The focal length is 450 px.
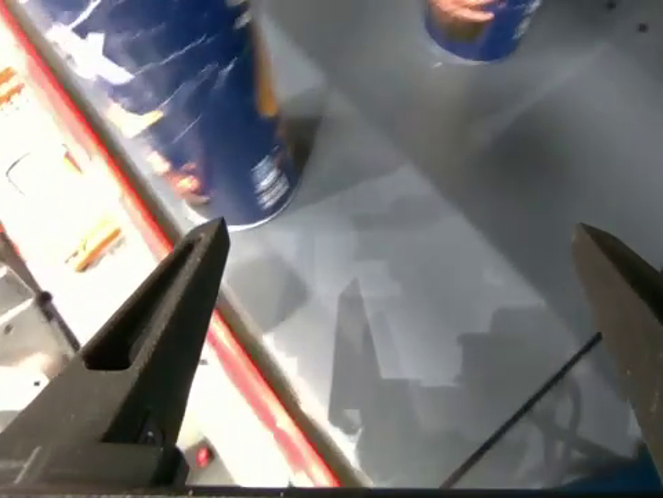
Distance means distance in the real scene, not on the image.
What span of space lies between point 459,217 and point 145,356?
198mm

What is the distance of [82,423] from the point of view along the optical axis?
0.223ft

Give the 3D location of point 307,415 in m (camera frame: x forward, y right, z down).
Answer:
(0.215, -0.011, 0.079)

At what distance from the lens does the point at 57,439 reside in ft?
0.22

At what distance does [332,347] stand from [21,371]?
27.1 cm

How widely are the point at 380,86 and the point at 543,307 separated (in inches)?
6.53

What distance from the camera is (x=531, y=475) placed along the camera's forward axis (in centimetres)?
19.7

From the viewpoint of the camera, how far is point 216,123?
163 millimetres

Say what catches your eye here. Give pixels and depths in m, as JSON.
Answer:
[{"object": "back can", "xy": [485, 28], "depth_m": 0.255}]

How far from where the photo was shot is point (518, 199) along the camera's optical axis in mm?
247

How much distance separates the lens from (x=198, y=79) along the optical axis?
0.467 feet

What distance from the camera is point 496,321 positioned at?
0.22 meters

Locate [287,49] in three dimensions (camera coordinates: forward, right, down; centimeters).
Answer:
(30.3, -2.9, -13.3)

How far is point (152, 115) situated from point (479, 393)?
182 millimetres

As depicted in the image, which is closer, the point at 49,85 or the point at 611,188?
the point at 611,188

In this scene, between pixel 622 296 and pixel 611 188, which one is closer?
pixel 622 296

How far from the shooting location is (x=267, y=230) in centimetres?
25.2

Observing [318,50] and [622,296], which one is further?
[318,50]
